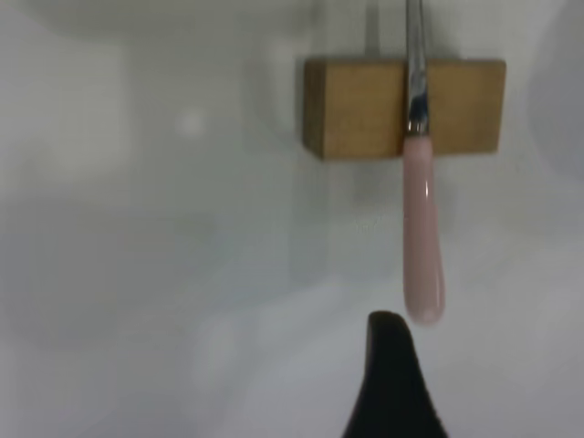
I'm checking: point column 347, row 382 further than 40 mm from the camera? Yes.
Find the distance between point column 224, row 193 and the camera. 216 mm.
depth of point column 241, row 159 214 mm.
